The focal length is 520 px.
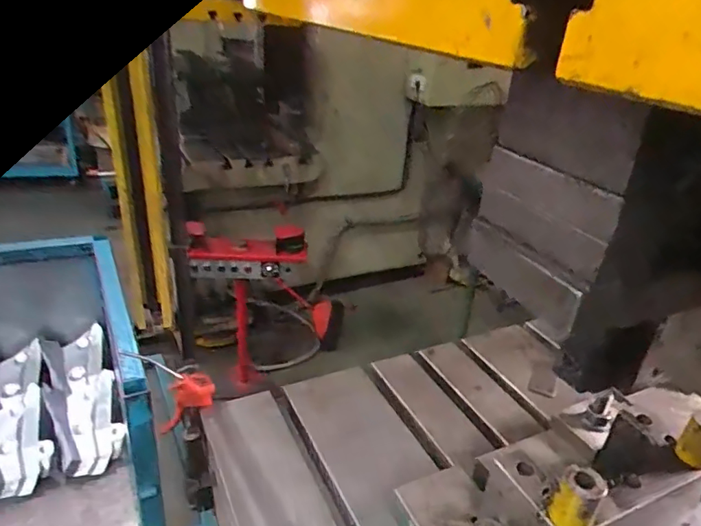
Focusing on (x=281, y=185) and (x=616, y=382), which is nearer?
(x=616, y=382)

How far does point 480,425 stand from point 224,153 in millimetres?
1316

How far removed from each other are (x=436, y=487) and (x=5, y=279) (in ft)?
3.240

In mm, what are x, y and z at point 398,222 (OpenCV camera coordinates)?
(212, -177, 2273)

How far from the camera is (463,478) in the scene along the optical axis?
2.213ft

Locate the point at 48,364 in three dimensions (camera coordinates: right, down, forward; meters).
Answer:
(-0.694, 0.233, 1.185)

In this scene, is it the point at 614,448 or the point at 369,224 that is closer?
the point at 614,448

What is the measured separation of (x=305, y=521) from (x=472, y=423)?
0.958 feet

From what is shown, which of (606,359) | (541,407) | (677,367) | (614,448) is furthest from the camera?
(541,407)

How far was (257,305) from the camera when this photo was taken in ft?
7.215

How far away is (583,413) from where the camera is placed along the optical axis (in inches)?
29.32

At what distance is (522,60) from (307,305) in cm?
216.6

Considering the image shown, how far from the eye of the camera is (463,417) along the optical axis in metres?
0.801

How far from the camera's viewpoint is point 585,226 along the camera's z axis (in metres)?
0.228

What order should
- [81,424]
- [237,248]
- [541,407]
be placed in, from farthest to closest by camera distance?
[237,248]
[81,424]
[541,407]

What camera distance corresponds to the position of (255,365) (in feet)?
7.274

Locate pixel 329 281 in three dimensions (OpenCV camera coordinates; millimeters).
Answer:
(-99, 84, 2393)

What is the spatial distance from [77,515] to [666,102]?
1.160 m

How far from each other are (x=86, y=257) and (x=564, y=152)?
1091 millimetres

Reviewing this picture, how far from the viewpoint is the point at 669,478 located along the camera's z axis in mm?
564

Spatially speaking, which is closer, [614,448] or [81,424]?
[614,448]

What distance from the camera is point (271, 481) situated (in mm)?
700

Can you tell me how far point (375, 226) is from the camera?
7.456 feet
